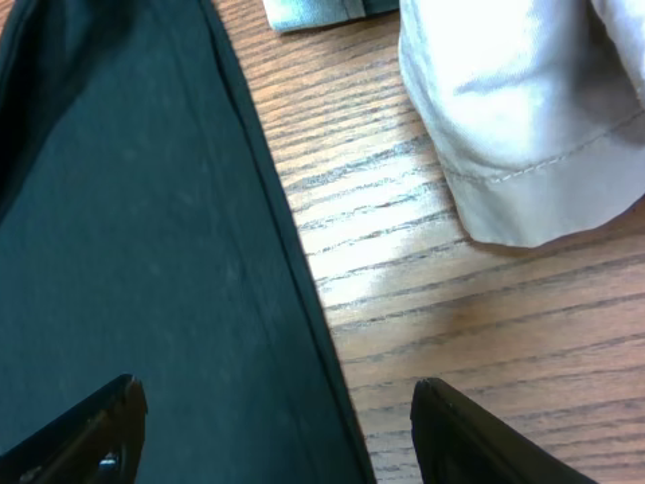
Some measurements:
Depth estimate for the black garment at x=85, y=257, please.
19.3 cm

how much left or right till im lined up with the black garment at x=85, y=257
Left: 8.5 cm

